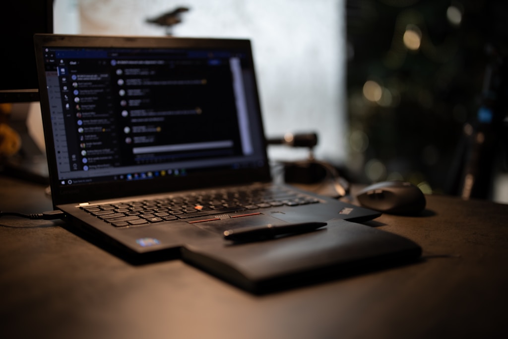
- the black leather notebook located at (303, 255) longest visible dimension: 22 cm
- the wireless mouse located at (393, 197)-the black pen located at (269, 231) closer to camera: the black pen
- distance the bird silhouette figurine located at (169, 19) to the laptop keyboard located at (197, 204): 42 cm
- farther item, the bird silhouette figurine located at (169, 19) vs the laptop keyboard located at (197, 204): the bird silhouette figurine
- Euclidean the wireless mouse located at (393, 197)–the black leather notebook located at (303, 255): 24 cm
